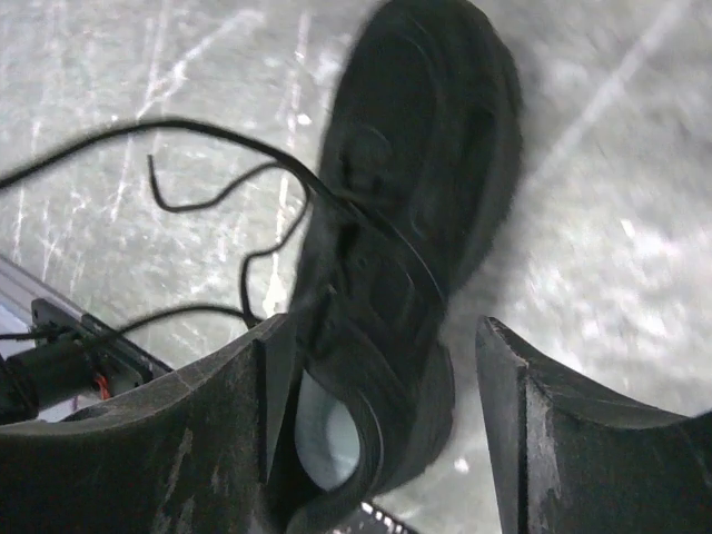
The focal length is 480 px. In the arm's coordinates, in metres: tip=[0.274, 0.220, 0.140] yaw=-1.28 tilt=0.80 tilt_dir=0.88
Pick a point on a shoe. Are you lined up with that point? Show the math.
Shoe: pixel (413, 167)
Spot straight below the gripper: (515, 249)
Gap right in the image ≈ -0.026 m
Gap up in the image ≈ 0.045 m
Image right, in the arm's axes = (cos(yaw), sin(yaw)) = (cos(-1.28), sin(-1.28)) = (0.287, -0.958)
Image up, in the arm's axes = (-sin(yaw), cos(yaw)) = (0.958, 0.287)
Move = gap right × image right + gap up × image up = -0.026 × (0.287, -0.958) + 0.045 × (0.958, 0.287) = (0.036, 0.038) m
New position = tip + move = (0.274, 0.220) + (0.036, 0.038) = (0.310, 0.258) m
Length of the move = √(0.036² + 0.038²) = 0.052 m
Lined up (within 0.02 m)? 0.052 ≥ 0.02, so no
